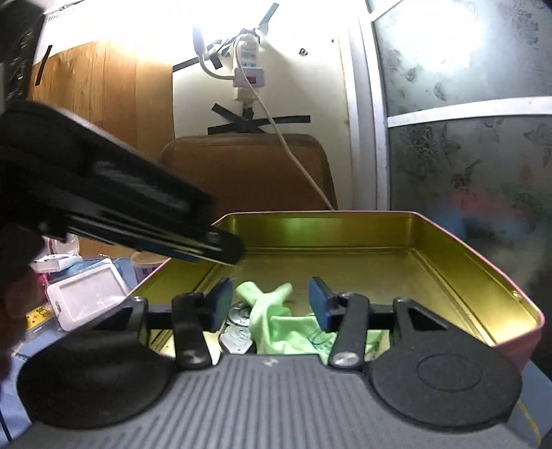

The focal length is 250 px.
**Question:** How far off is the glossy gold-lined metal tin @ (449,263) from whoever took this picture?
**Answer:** approximately 24.5 cm

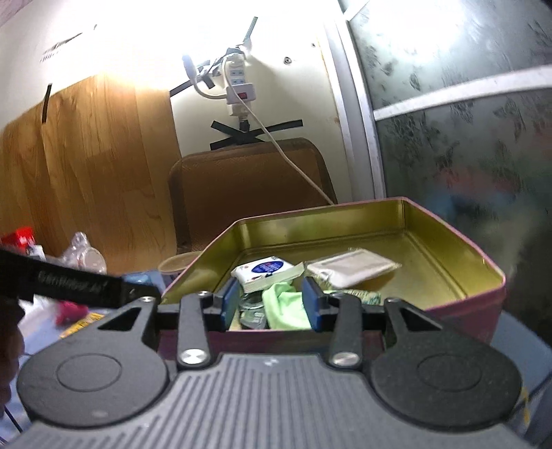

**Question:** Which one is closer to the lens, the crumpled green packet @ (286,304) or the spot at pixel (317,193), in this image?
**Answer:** the crumpled green packet @ (286,304)

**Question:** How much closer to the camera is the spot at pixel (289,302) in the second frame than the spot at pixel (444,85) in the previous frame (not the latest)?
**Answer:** 5.9 cm

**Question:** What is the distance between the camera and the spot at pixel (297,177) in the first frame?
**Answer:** approximately 51.2 cm

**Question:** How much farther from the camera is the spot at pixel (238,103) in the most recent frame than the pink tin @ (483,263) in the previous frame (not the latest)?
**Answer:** 35.8 cm

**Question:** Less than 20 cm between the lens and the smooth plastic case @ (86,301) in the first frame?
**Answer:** no

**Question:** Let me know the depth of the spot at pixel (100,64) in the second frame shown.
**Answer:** approximately 49.4 cm

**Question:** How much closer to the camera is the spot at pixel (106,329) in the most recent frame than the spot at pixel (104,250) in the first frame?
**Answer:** 44.3 cm

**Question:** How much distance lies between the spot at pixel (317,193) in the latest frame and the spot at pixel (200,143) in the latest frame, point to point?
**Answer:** approximately 29.9 cm

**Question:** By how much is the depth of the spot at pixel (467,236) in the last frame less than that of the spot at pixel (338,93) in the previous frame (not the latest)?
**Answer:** 21.8 cm

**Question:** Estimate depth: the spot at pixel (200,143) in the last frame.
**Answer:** approximately 58.4 cm

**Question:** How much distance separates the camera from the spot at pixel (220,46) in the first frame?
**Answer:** approximately 47.7 cm

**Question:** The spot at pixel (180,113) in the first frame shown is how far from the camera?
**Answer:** approximately 50.8 cm

